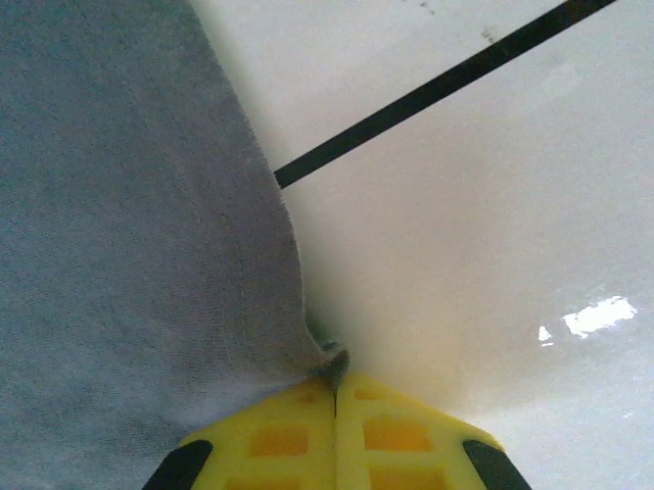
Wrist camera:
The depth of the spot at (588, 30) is 66mm.
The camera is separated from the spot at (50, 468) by 124mm.
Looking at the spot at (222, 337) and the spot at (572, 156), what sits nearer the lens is the spot at (572, 156).
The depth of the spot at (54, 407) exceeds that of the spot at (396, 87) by 42mm.
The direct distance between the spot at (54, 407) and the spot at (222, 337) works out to 62mm.
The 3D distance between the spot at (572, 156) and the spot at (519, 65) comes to 19mm.
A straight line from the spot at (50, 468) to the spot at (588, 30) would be 176mm long.
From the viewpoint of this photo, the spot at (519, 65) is 69mm away.
